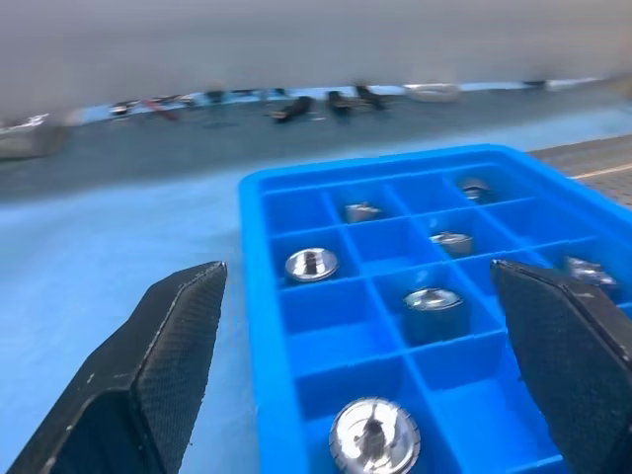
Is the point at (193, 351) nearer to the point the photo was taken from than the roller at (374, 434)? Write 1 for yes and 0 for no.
1
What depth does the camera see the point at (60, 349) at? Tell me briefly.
The depth of the point at (60, 349) is 24.7 cm.
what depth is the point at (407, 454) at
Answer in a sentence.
Measured from the camera, the point at (407, 454) is 15.3 cm away.
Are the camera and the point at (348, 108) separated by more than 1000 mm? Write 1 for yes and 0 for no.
0
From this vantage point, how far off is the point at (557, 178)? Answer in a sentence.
In camera coordinates, the point at (557, 178) has a depth of 28.2 cm.
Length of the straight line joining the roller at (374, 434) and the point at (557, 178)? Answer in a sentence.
The actual distance between the roller at (374, 434) and the point at (557, 178) is close to 23.3 cm.
